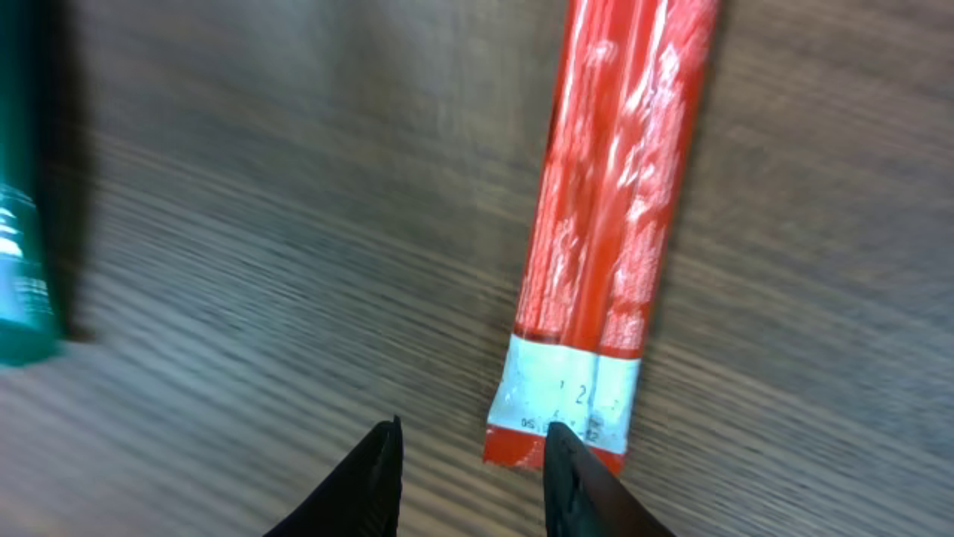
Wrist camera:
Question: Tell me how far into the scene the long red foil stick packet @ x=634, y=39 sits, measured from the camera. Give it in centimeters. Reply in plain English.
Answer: The depth is 9.6 cm.

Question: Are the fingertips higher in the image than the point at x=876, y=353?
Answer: No.

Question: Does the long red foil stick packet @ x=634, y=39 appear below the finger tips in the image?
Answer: No.

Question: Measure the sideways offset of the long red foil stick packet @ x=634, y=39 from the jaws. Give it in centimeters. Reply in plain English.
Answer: 3.2 cm right, approximately.

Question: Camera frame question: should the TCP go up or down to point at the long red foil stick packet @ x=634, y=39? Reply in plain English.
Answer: Up, as the camera sees it.

